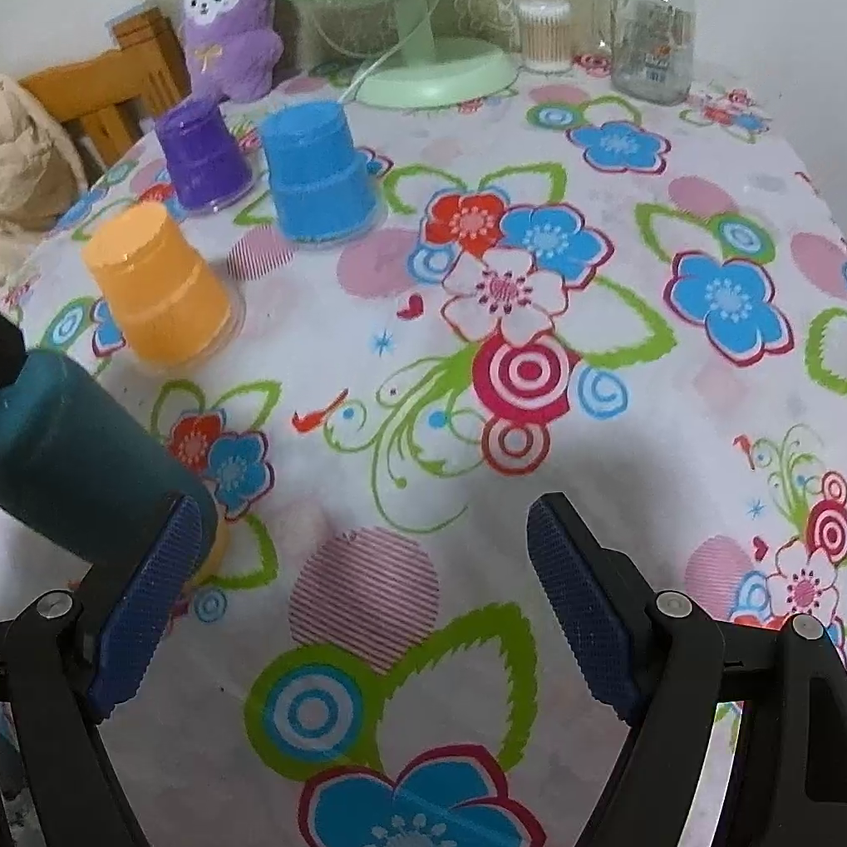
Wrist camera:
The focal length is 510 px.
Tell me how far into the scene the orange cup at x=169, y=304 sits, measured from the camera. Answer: 25.1 centimetres
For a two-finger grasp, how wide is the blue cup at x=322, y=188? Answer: 6.1 centimetres
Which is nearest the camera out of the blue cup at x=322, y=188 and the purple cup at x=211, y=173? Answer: the blue cup
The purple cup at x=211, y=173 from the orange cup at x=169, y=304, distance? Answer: 16.1 centimetres
